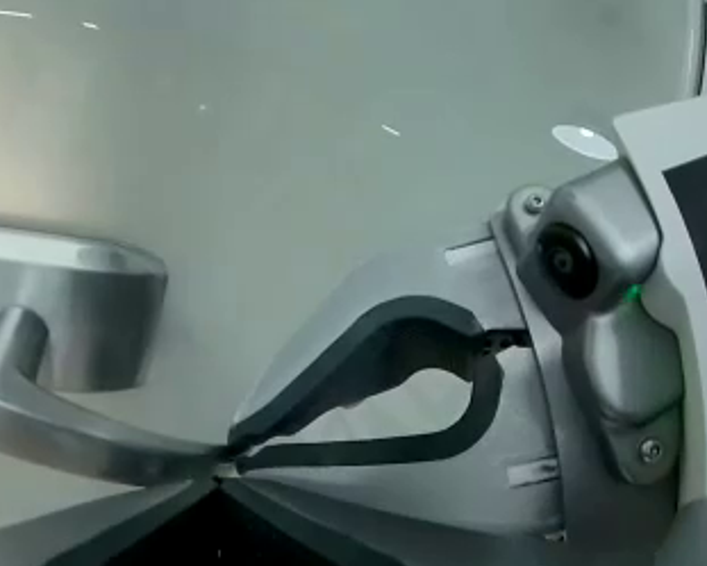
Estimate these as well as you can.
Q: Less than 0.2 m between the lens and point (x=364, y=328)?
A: yes
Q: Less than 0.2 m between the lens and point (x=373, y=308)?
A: yes
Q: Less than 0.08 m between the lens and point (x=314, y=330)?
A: no
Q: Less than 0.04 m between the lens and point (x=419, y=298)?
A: no
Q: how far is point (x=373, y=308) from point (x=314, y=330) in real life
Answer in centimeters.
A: 2 cm
